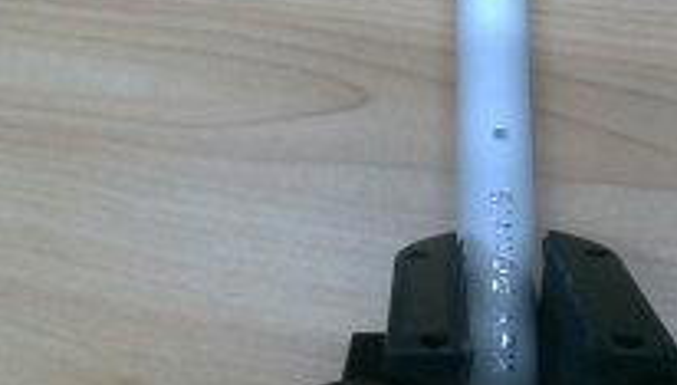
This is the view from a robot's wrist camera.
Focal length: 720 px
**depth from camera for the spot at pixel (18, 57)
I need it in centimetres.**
15.9 cm

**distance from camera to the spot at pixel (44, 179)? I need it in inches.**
5.7 in

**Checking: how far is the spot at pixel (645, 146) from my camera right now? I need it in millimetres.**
118 mm

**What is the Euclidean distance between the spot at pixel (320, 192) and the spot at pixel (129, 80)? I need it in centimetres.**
4.8 cm

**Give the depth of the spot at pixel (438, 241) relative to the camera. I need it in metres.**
0.094 m

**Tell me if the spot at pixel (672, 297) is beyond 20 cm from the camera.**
no

